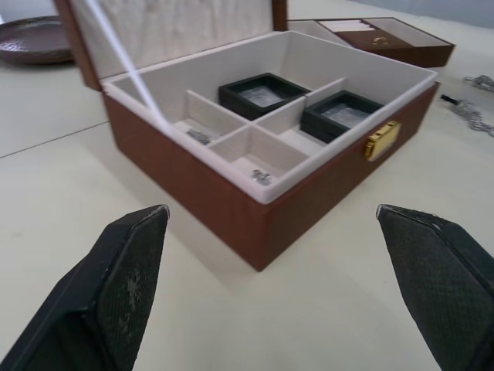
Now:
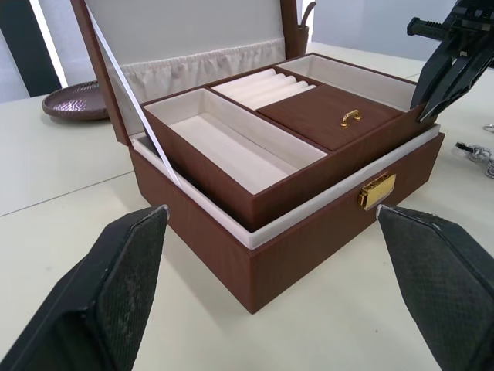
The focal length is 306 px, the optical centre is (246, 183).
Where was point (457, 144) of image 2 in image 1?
[442, 97]
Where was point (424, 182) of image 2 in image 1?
[413, 135]
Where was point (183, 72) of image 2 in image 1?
[160, 4]
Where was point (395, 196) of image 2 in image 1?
[393, 148]
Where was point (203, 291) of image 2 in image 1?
[202, 250]
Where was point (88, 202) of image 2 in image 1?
[55, 157]
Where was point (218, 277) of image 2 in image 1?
[217, 236]
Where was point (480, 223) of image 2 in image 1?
[469, 174]
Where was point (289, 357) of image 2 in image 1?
[302, 313]
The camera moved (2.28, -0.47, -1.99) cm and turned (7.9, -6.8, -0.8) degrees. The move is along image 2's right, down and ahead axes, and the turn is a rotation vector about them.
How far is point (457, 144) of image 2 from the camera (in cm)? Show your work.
In image 1: (442, 97)
Lens distortion: small
Corrected for the turn = (442, 97) rotated by (-7.9, 6.8, 0.8) degrees = (492, 139)
Parallax in x = 492 − 457 = 35 px
Pixels from centre = 492 − 246 = 246 px
Depth = (focal length × move right − pixels from centre × move ahead) ÷ parallax = (306 × 2.28 − 246 × (-1.99)) ÷ 35 = (697.68 − (-489.54)) ÷ 35 = 1187.22 ÷ 35 = 33.9 cm
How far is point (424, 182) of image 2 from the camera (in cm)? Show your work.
In image 1: (413, 135)
Lens distortion: small
Corrected for the turn = (413, 135) rotated by (-7.9, 6.8, 0.8) degrees = (462, 178)
Parallax in x = 462 − 424 = 38 px
Pixels from centre = 462 − 246 = 216 px
Depth = (focal length × move right − pixels from centre × move ahead) ÷ parallax = (306 × 2.28 − 216 × (-1.99)) ÷ 38 = (697.68 − (-429.84)) ÷ 38 = 1127.52 ÷ 38 = 29.7 cm
